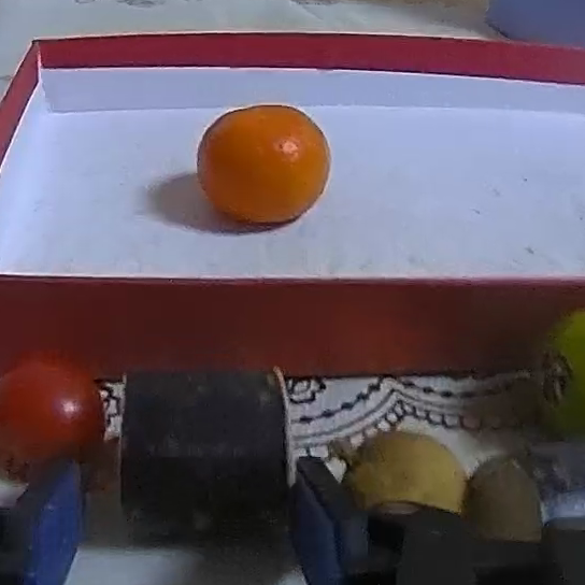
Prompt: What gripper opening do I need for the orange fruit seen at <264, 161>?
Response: 4.4 centimeters

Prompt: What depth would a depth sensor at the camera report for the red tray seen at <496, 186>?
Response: 29.5 centimeters

